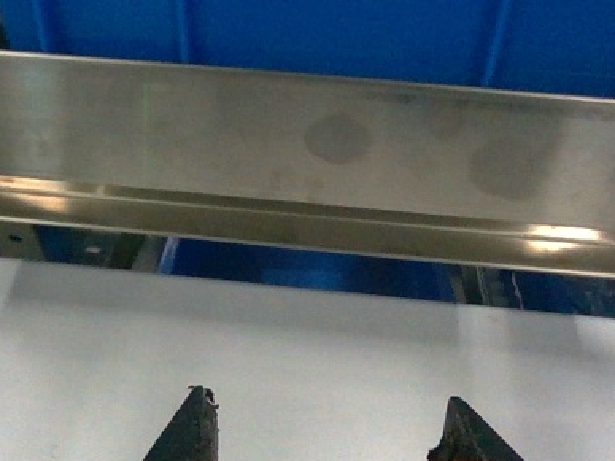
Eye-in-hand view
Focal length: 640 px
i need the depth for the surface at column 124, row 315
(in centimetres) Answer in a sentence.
The surface at column 124, row 315 has a depth from the camera of 41.8 cm.
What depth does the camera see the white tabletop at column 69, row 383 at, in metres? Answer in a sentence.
The range from the camera to the white tabletop at column 69, row 383 is 0.379 m.
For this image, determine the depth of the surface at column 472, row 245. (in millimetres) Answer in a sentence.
The distance from the camera to the surface at column 472, row 245 is 353 mm.
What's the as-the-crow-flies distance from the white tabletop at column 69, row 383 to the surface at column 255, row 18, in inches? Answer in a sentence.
The surface at column 255, row 18 lies at a distance from the white tabletop at column 69, row 383 of about 9.5 in.
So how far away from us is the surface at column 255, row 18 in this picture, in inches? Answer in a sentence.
From the viewpoint of this photo, the surface at column 255, row 18 is 11.7 in away.
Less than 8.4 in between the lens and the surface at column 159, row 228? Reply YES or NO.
NO
